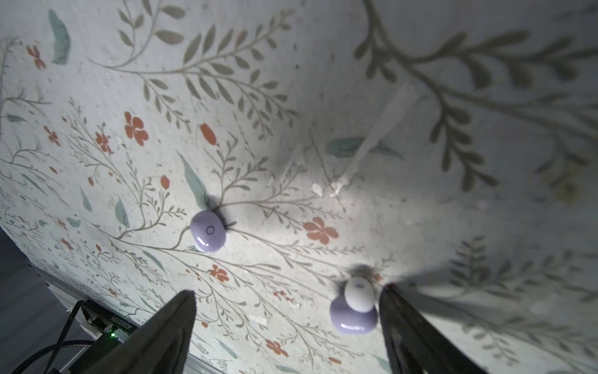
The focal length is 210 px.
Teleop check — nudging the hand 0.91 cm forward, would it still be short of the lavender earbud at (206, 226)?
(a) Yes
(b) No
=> a
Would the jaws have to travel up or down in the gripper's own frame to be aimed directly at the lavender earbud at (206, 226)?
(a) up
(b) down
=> a
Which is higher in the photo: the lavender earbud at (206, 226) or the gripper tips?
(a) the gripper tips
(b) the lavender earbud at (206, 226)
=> b
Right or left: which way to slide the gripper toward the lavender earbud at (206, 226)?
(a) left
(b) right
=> a
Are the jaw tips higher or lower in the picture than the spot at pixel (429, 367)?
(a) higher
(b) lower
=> a
